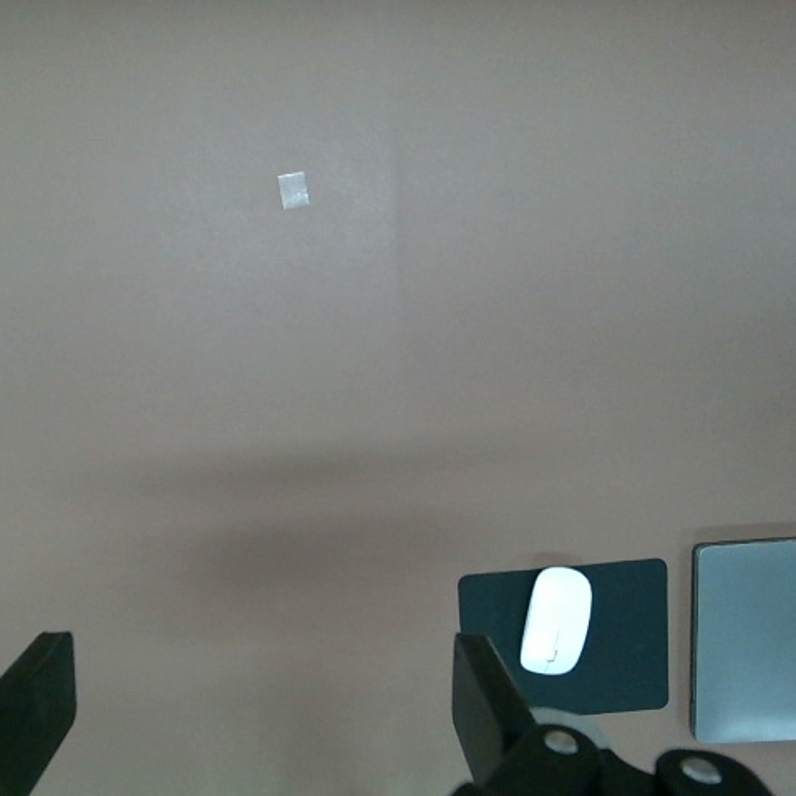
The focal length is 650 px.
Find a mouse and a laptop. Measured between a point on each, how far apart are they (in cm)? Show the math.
Mouse: at (558, 619), depth ≈ 62.4 cm
Laptop: at (766, 639), depth ≈ 63.5 cm
Offset across the image ≈ 21.5 cm
Depth offset = 63.5 - 62.4 = 1.1 cm
Straight-line distance = √(offset across the image² + depth offset²) = √(21.5² + 1.1²) = 21.5 cm
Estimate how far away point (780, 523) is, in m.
0.62
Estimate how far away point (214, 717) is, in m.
0.67
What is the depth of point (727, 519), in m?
0.62
